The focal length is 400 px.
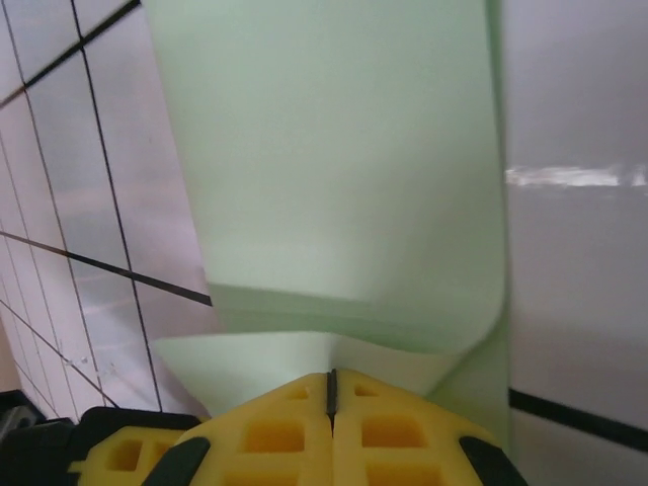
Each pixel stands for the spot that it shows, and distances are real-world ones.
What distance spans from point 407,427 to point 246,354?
0.208 feet

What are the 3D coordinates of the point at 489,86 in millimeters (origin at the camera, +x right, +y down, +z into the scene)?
(26, -26, 63)

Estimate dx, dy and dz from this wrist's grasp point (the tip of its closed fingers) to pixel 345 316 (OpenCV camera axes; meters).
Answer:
(0.003, -0.018, 0.004)

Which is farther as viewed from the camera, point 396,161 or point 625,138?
point 396,161

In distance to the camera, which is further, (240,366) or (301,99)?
(240,366)

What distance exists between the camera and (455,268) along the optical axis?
2.92 inches

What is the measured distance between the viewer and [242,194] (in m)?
0.113

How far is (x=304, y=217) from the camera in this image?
9.8 cm

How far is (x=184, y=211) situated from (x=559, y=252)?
114mm

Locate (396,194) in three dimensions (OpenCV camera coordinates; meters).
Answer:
(0.014, -0.010, 0.079)

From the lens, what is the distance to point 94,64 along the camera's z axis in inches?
6.23

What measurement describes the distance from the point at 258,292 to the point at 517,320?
0.073m

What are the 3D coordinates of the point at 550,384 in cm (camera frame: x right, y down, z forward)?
(3.9, 2.3, 6.8)

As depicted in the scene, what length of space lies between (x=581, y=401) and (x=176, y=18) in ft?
0.440

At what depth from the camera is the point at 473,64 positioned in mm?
64

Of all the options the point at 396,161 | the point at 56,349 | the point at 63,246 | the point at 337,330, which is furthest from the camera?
the point at 56,349

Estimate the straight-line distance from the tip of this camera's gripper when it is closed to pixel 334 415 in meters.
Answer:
0.023

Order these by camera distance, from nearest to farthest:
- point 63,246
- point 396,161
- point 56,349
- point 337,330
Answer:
point 396,161
point 337,330
point 63,246
point 56,349

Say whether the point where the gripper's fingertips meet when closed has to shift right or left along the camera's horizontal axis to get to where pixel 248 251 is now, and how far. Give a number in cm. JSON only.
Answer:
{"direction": "left", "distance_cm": 2.4}

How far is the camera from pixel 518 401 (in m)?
0.072

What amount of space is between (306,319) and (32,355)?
19.08 inches

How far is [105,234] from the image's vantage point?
0.643ft

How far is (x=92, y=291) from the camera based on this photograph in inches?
9.23

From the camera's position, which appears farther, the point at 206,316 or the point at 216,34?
the point at 206,316

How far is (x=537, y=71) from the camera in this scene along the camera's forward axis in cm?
5.8

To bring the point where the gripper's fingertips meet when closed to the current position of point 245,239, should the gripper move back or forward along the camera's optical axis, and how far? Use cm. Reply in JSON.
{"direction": "forward", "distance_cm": 2.4}
